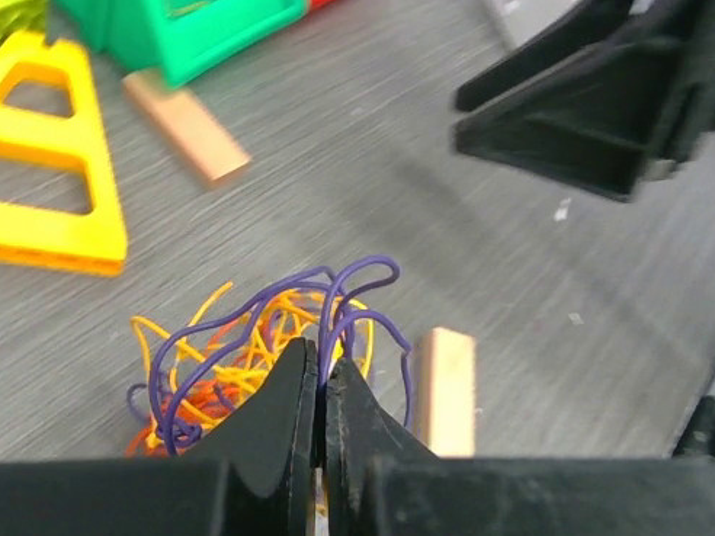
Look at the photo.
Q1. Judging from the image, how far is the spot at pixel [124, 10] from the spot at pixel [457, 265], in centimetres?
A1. 23.0 cm

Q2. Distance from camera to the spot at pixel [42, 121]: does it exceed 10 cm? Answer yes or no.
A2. yes

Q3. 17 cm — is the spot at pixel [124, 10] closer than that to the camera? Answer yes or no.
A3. no

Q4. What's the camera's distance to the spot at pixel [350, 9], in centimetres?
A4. 46.3 cm

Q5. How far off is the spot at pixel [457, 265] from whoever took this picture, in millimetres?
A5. 385 mm

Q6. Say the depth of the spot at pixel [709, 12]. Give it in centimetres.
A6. 22.9 cm

